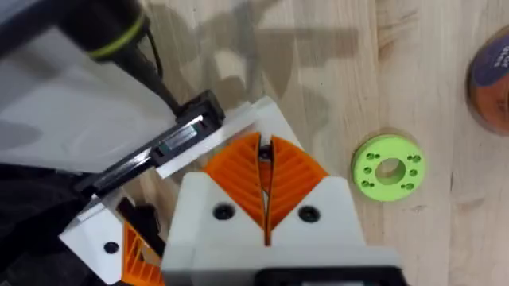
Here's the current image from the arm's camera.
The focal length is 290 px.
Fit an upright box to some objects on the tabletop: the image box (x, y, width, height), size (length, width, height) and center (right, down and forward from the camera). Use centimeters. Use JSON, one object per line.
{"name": "green plastic ring", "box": [352, 135, 73, 67], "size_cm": [8.7, 8.4, 2.1], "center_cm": [16.5, 2.9, 36.5]}

